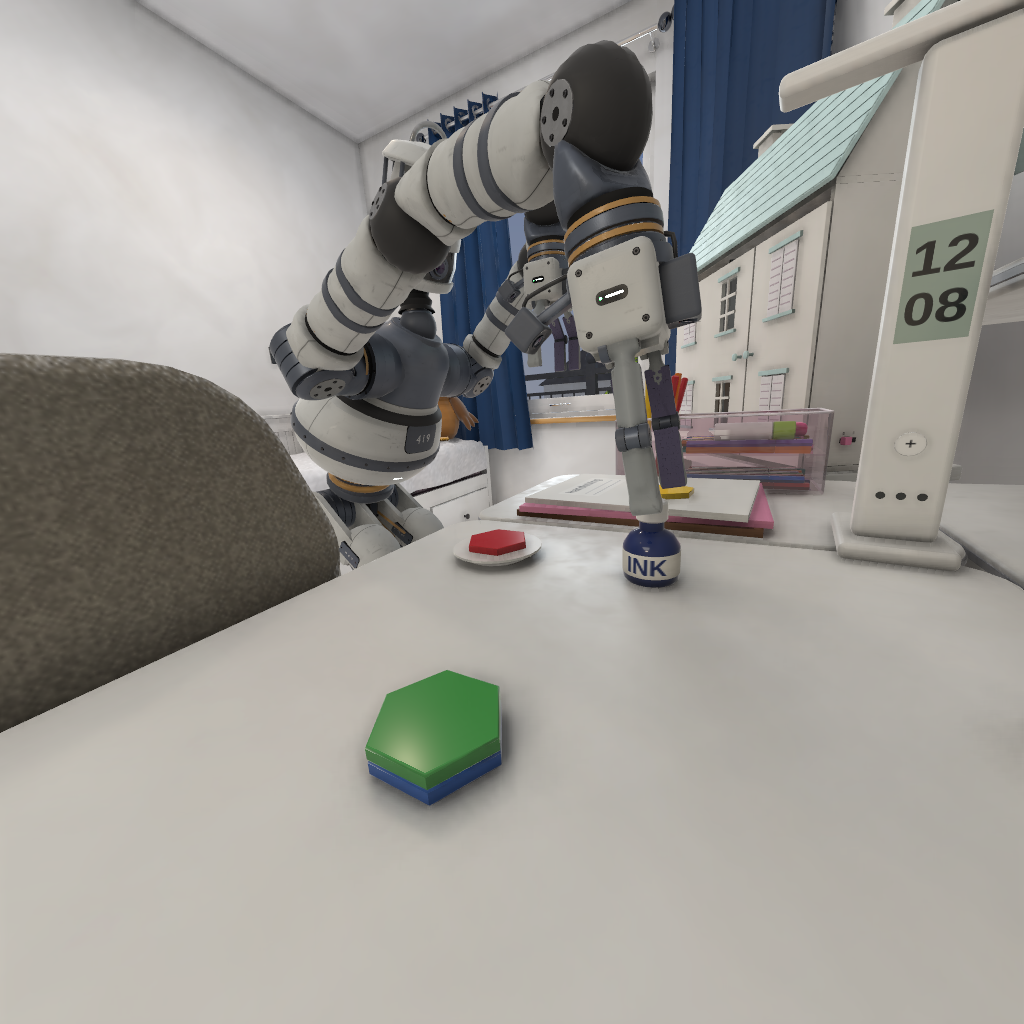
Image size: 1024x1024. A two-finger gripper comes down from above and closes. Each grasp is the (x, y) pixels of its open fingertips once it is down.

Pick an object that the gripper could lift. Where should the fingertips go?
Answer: [[341, 760], [528, 712]]

